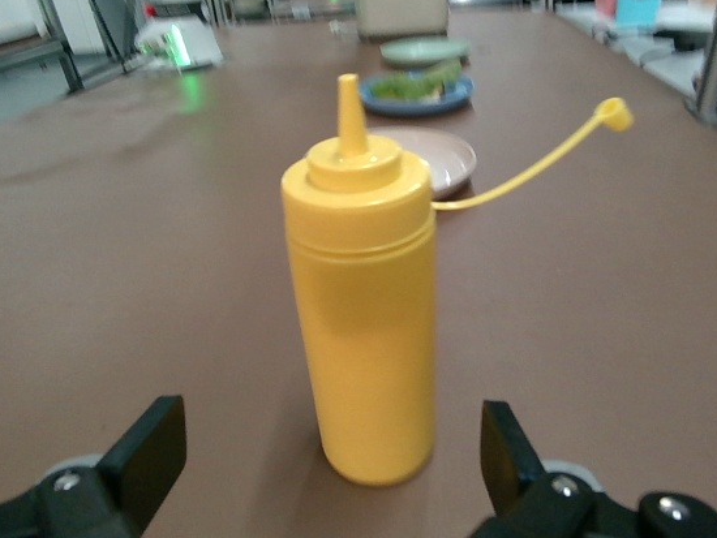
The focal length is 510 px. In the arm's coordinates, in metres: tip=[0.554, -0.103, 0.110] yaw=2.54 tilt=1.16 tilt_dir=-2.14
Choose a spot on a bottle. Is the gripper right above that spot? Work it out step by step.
Bottle: pixel (357, 198)
Going straight down, the gripper lands: below the image
Error right in the image ≈ 0.011 m
Error up in the image ≈ 0.044 m
Image right, in the arm's axes = (cos(yaw), sin(yaw)) = (cos(2.54), sin(2.54)) = (-0.824, 0.566)
Image up, in the arm's axes = (-sin(yaw), cos(yaw)) = (-0.566, -0.824)
Move = error right × image right + error up × image up = 0.011 × (-0.824, 0.566) + 0.044 × (-0.566, -0.824) = (-0.034, -0.030) m
Goal = tip + move = (0.554, -0.103) + (-0.034, -0.030) = (0.520, -0.133) m
Distance to move = √((-0.034)² + (-0.030)²) = 0.045 m
Lined up (within 0.02 m)? 0.045 ≥ 0.02, so no
